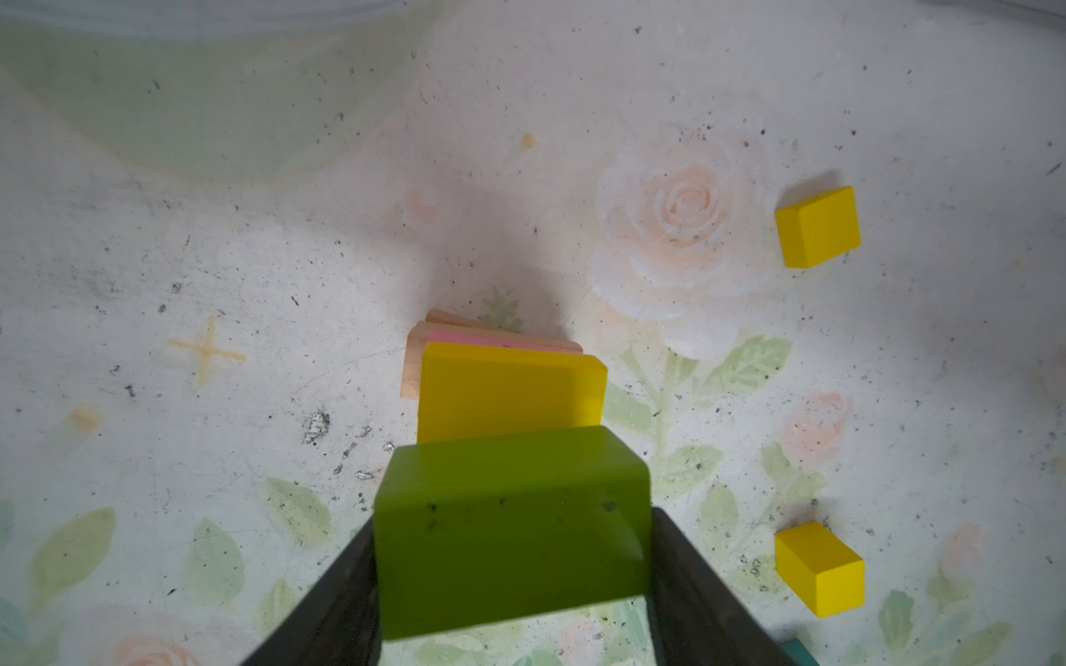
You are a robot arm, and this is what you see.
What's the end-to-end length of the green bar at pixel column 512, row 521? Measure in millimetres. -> ~60 millimeters
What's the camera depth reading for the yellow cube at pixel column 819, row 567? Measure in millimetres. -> ~212 millimeters
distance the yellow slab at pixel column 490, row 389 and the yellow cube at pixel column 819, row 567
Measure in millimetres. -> ~231 millimeters
